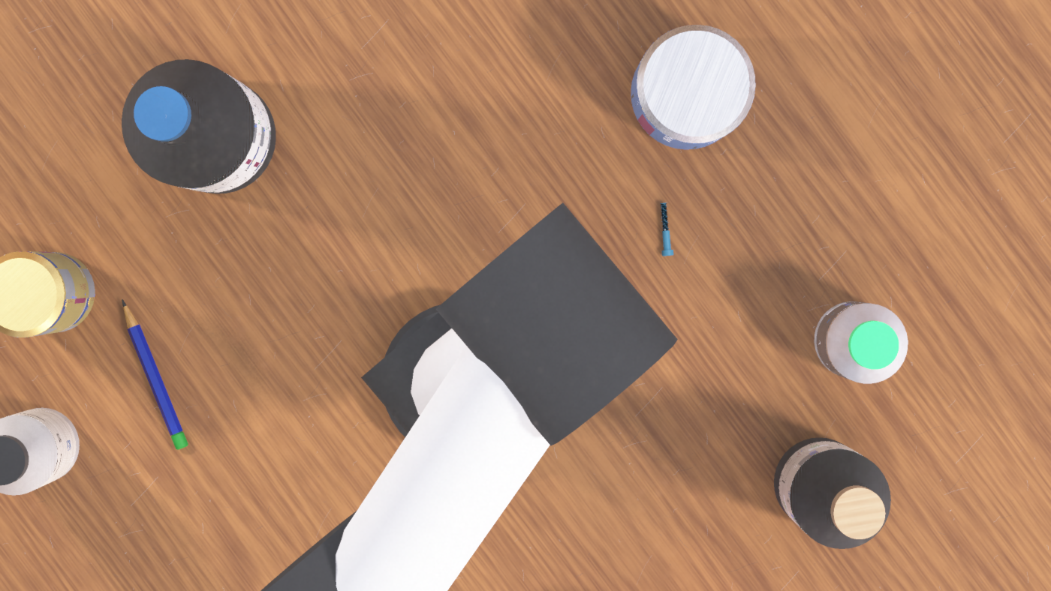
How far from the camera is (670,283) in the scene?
1907mm

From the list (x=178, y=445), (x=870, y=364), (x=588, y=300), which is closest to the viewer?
(x=588, y=300)

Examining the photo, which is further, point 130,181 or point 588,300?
point 130,181

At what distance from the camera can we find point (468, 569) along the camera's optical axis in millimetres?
1910

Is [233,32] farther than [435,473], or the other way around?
[233,32]

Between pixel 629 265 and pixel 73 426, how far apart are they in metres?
0.382

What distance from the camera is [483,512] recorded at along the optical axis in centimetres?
139.5

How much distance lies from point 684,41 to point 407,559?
504 mm

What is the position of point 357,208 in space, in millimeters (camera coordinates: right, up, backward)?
(-111, 57, -1907)

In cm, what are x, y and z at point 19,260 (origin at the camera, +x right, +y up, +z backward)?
(-31.0, 2.1, -177.3)

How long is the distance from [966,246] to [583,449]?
0.939 feet

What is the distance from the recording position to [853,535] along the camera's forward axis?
1678mm

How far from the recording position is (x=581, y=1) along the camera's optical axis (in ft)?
6.250

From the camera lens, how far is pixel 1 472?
175.9cm

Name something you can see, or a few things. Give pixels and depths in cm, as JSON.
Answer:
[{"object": "bolt", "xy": [666, 232], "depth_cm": 190.1}]

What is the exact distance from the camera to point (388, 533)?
141.0cm

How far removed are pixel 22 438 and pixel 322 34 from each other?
0.338 metres

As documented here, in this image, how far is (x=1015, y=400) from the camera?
1.908m
